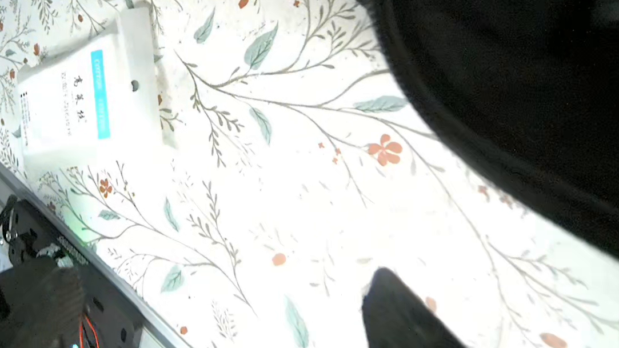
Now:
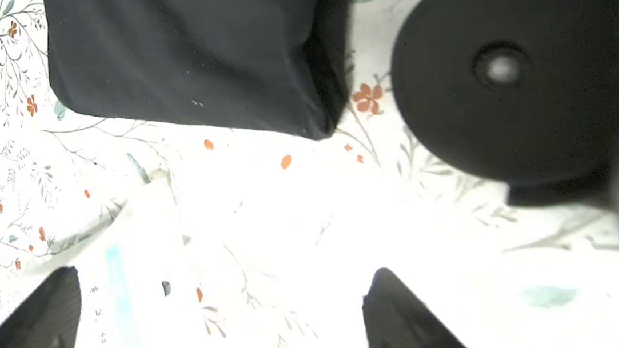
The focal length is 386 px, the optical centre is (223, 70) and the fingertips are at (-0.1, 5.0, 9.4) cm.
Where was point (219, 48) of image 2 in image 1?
out of view
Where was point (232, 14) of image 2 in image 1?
out of view
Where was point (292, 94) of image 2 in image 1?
out of view
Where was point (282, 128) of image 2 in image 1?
out of view
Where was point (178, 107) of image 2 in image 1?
out of view
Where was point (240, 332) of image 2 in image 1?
[184, 127]
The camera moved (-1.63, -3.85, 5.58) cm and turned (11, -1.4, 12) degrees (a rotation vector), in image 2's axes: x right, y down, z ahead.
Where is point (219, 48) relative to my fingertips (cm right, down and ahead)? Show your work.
In image 1: out of view, so can't triangulate
Estimated depth ~ 18.9 cm
Right of the camera = (x - centre x) * depth / focal length = (219 - 223) * 18.9 / 386 = -0.2 cm
Down from the camera = (y - centre y) * depth / focal length = (48 - 70) * 18.9 / 386 = -1.1 cm
Offset = (right, down, depth) - fingertips = (-0.2, -1.1, 18.9) - (-0.1, 5.0, 9.4) = (-0.1, -6.1, 9.5) cm
Between the fingers? no
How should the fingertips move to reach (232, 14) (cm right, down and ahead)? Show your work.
In image 1: out of view, so can't triangulate
Estimated depth ~ 17.9 cm
Right of the camera = (x - centre x) * depth / focal length = (232 - 223) * 17.9 / 386 = 0.4 cm
Down from the camera = (y - centre y) * depth / focal length = (14 - 70) * 17.9 / 386 = -2.6 cm
Offset = (right, down, depth) - fingertips = (0.4, -2.6, 17.9) - (-0.1, 5.0, 9.4) = (0.5, -7.6, 8.5) cm
Between the fingers? no
